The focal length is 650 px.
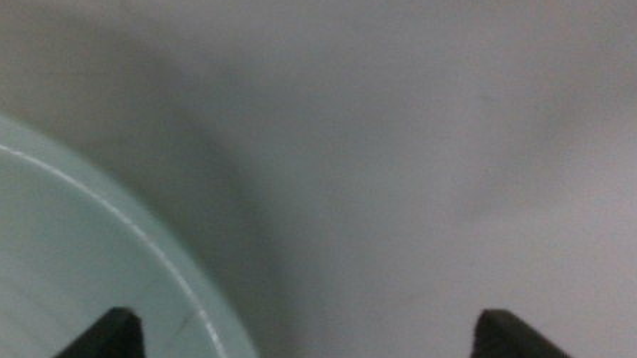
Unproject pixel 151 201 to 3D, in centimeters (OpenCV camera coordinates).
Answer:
(-3.9, 0.5, 15.0)

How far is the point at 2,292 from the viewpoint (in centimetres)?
15.3

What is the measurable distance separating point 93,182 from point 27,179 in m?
0.016

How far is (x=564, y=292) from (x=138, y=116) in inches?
4.18

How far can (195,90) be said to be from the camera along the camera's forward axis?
0.477 feet

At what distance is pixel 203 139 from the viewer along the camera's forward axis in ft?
0.484

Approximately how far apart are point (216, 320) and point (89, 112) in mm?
58

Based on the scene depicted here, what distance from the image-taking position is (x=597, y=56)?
0.479 ft

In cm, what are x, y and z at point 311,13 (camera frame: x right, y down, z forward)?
(-0.2, -3.6, 14.3)

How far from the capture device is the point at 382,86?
14.6 centimetres

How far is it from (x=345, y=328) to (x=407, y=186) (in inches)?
1.47

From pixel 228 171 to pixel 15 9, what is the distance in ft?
0.196

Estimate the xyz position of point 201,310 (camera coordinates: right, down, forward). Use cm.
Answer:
(-2.8, 3.2, 15.4)

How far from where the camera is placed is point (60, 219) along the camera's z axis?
0.150 meters

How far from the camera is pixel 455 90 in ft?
0.481

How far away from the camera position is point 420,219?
0.152 metres

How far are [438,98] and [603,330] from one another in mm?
66

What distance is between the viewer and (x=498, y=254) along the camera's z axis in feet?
0.503
